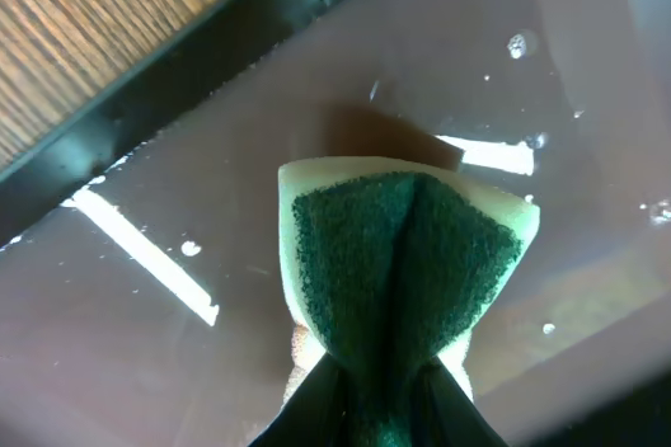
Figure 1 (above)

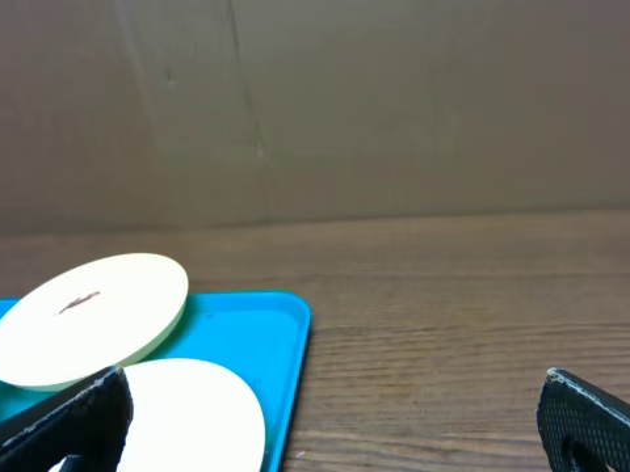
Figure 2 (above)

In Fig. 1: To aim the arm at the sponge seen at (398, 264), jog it 0.5 centimeters to the right and 2.7 centimeters up.
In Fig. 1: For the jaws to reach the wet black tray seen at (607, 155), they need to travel 6.7 centimeters to the right, 3.7 centimeters up and 4.5 centimeters forward.
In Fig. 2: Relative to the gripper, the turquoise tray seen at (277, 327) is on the left.
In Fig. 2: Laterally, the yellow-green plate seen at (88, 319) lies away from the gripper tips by 25.8 centimeters to the left.
